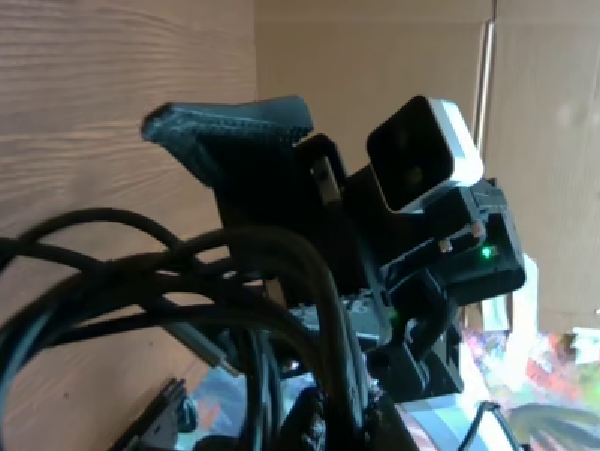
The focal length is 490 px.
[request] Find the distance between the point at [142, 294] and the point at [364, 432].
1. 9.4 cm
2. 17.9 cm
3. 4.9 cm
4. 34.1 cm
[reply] 1
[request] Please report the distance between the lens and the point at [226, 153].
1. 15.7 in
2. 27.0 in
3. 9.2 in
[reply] 3
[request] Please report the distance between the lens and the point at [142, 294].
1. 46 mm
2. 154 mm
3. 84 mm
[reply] 2
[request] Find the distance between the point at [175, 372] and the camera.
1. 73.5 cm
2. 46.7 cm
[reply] 1
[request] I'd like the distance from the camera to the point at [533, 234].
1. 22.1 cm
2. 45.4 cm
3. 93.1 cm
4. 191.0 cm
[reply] 3
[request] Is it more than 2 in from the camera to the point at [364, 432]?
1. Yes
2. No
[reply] 1
